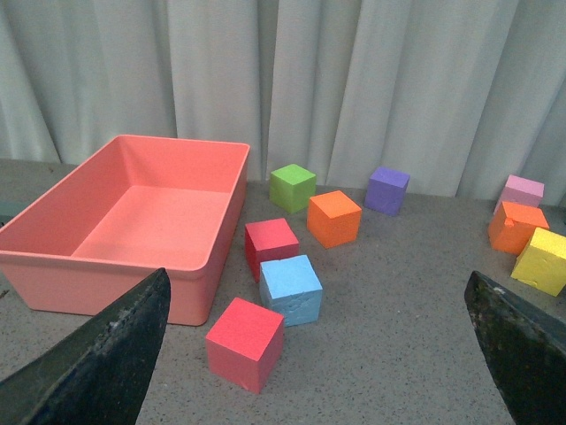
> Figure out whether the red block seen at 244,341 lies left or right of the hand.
Left.
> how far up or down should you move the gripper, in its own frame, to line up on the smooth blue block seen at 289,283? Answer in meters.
Down 0.20 m.
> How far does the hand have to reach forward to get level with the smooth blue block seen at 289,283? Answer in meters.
0.24 m.
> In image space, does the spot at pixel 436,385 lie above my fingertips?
No.
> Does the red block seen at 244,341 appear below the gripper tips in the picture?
Yes.
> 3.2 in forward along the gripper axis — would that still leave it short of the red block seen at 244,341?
Yes.
